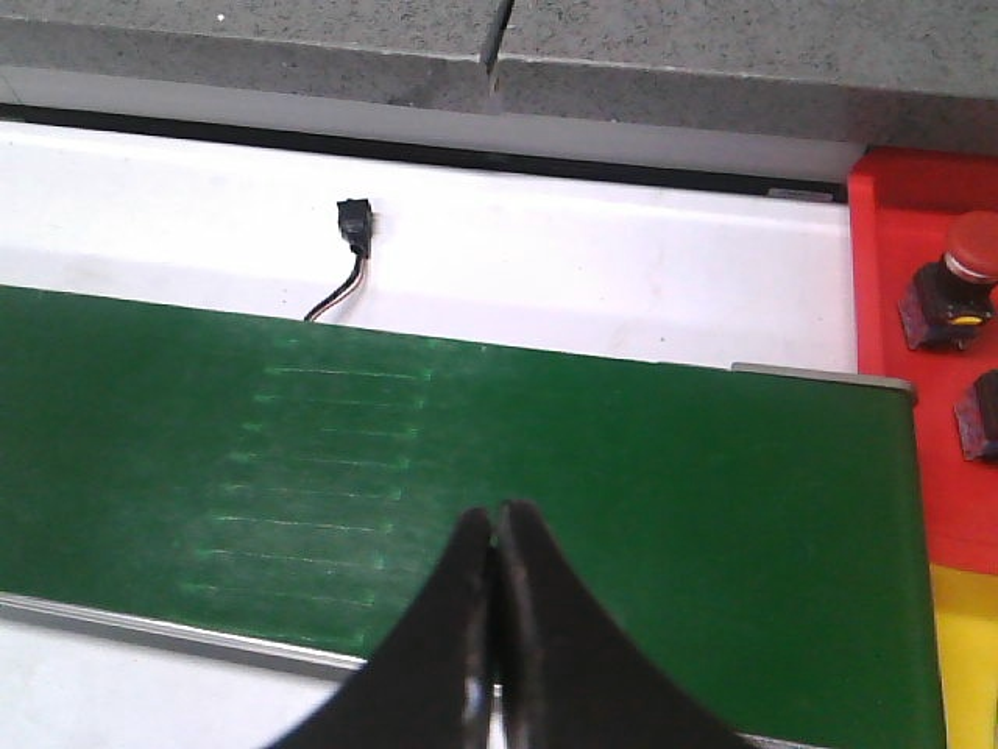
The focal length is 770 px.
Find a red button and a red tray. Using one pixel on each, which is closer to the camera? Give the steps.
Red button: at (972, 242), depth ≈ 36.7 cm
Red tray: at (906, 194), depth ≈ 46.4 cm
Depths: 36.7 < 46.4
Answer: red button
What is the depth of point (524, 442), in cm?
33.5
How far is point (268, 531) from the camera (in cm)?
32.3
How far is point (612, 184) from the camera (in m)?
0.506
